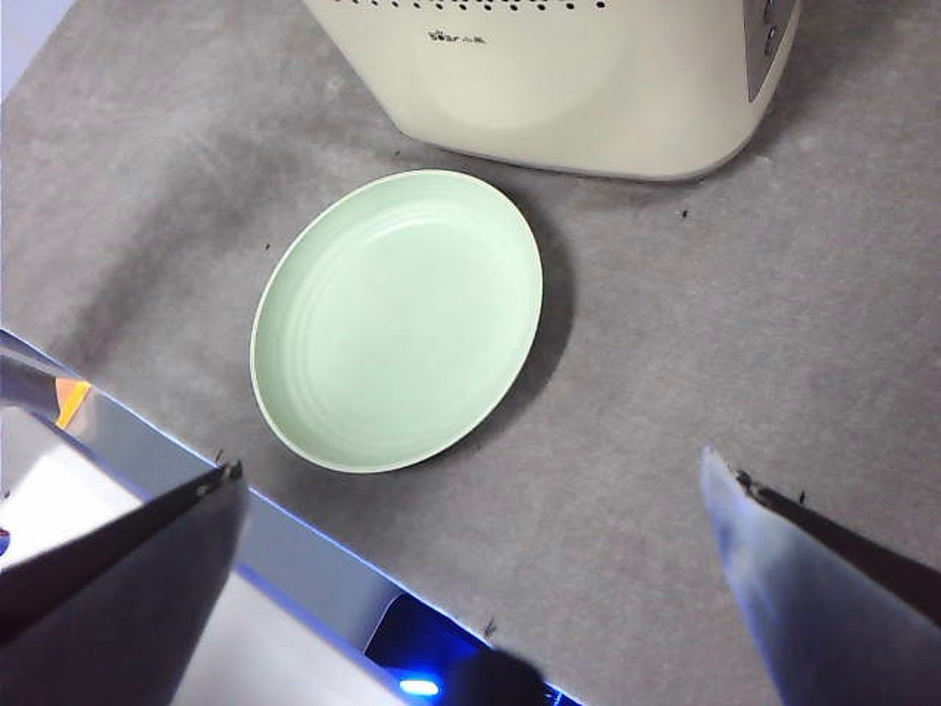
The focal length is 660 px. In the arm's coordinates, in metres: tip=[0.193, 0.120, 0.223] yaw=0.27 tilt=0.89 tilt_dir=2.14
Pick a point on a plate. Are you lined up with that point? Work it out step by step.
Plate: pixel (399, 315)
Going straight down, the gripper lands at: (633, 599)
Offset right in the picture: about -0.130 m
Offset up in the picture: about 0.173 m
Picture right, in the arm's axes = (cos(yaw), sin(yaw)) = (cos(0.27), sin(0.27)) = (0.964, 0.267)
Picture up, in the arm's axes = (-sin(yaw), cos(yaw)) = (-0.267, 0.964)
Move = offset right * picture right + offset up * picture up = -0.130 * (0.964, 0.267) + 0.173 * (-0.267, 0.964) = (-0.172, 0.132) m
Goal = tip + move = (0.193, 0.120) + (-0.172, 0.132) = (0.021, 0.252) m
Length of the move = sqrt((-0.172)^2 + 0.132^2) = 0.217 m
Lined up (within 0.02 m)? 0.217 >= 0.02, so no
